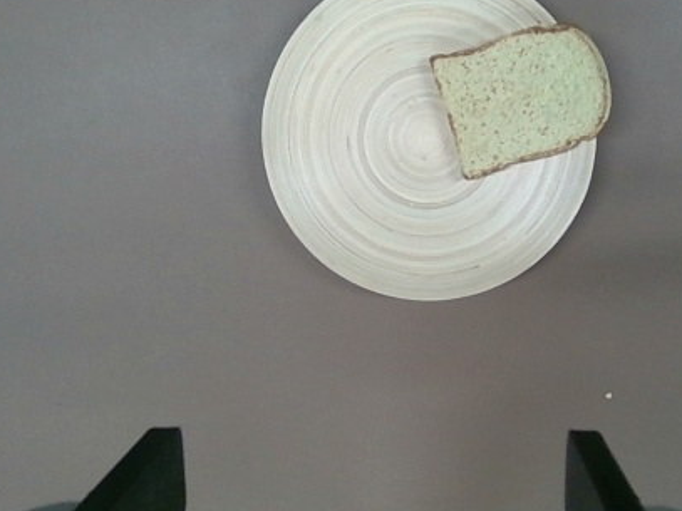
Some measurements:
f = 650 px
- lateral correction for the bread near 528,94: right 4 in
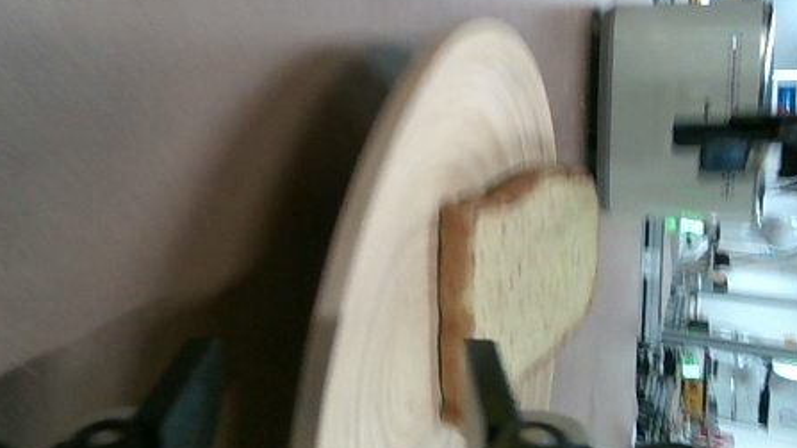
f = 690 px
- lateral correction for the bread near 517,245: right 3 in
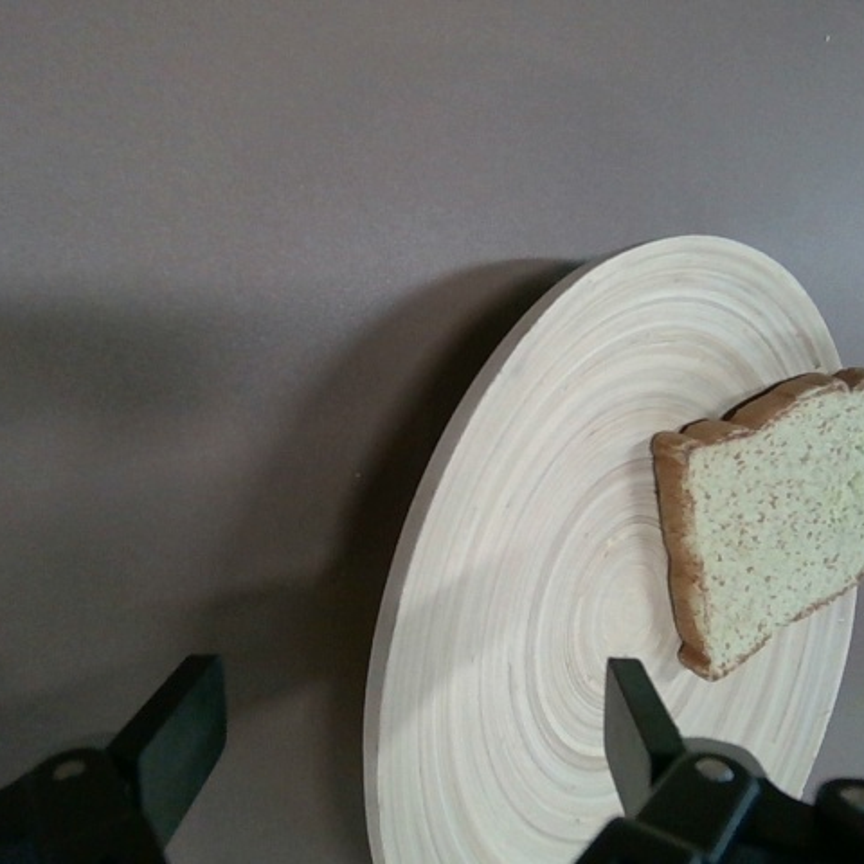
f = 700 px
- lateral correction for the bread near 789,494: right 6 in
